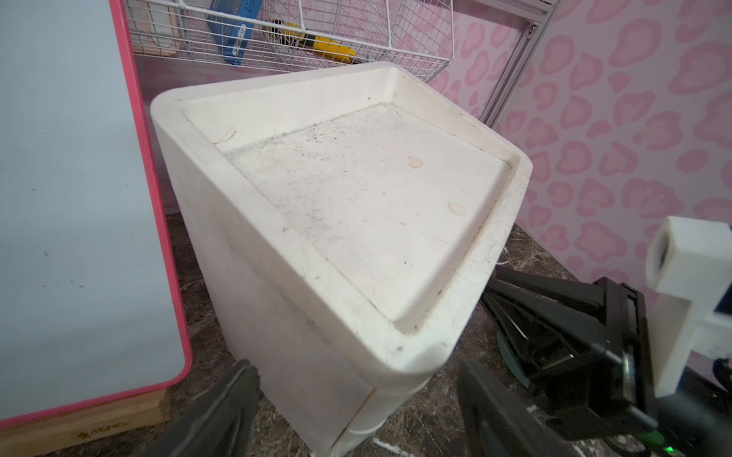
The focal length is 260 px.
need to line up on the wooden stand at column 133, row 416, how much each way
Give it in m. -> The sideways and vertical offset from the gripper's axis to the wooden stand is 0.190 metres to the left and 0.144 metres down.
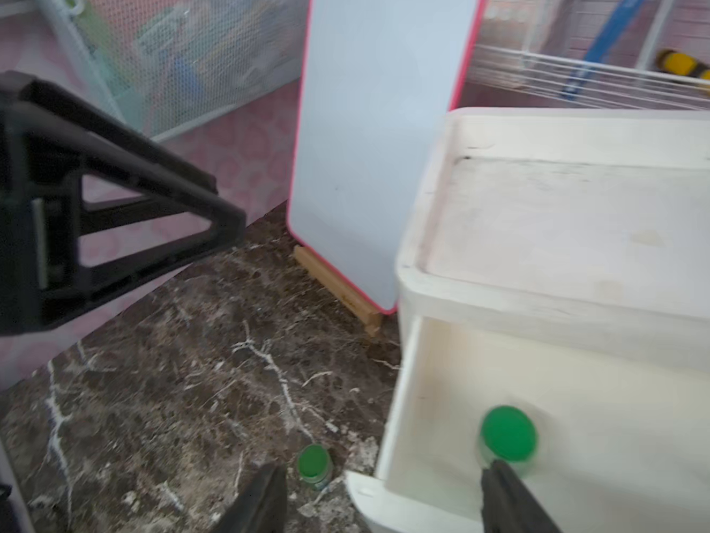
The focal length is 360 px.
need to line up on the whiteboard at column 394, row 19, how much each way
Give it in m. -> The sideways and vertical offset from the gripper's axis to the whiteboard is 0.014 metres to the right and 0.148 metres up.
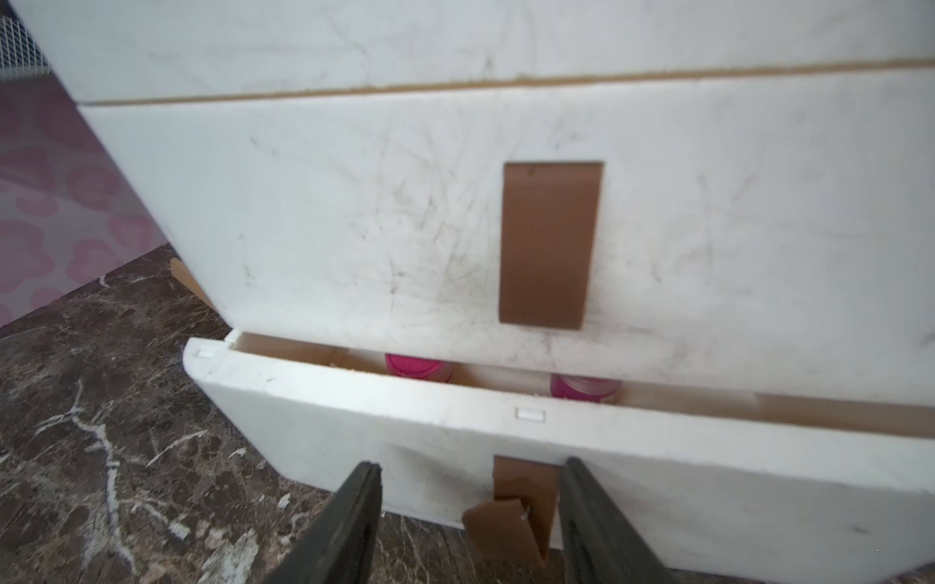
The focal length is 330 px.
need to line up on the drawer at column 806, row 518, how much each way
Give it in m. -> The sideways and vertical offset from the gripper's axis to the drawer at column 806, row 518 is 0.103 metres to the right and 0.012 metres down.
